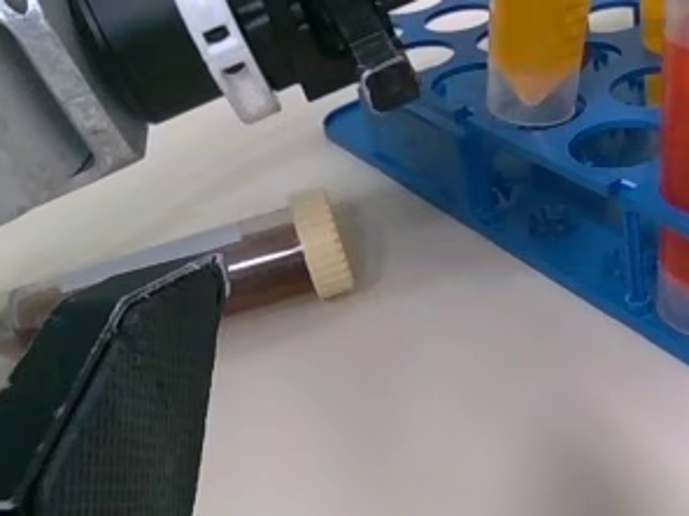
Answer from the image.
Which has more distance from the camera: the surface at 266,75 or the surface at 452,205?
The surface at 452,205
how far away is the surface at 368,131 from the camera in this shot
Roughly 13.9 inches
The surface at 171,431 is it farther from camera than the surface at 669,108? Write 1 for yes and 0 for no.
0
